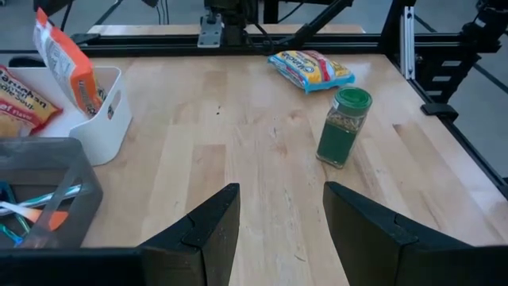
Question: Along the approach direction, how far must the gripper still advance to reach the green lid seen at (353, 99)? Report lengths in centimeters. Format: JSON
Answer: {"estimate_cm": 20.7}

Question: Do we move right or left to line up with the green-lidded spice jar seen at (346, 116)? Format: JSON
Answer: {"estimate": "right"}

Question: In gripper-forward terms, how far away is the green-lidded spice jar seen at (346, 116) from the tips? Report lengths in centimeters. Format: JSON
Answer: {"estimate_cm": 20.3}

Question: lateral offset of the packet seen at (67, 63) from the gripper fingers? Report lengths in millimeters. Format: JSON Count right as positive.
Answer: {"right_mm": -216}

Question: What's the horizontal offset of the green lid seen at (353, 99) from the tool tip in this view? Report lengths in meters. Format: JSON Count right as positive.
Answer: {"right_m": 0.104}

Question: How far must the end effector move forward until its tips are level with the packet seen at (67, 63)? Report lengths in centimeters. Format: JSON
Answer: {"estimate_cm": 19.4}

